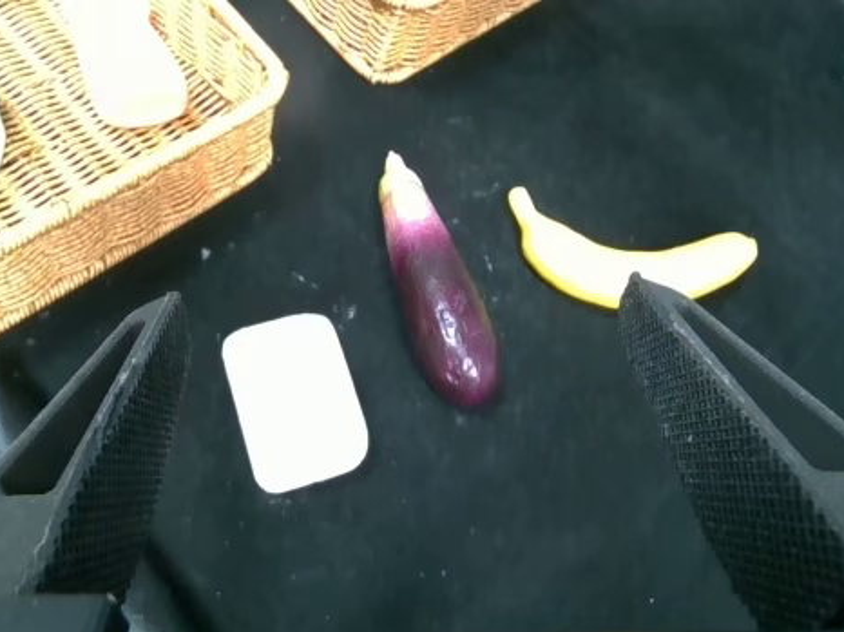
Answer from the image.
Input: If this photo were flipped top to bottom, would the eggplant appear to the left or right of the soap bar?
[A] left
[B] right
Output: [B]
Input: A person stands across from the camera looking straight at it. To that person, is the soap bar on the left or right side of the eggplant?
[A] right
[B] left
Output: [A]
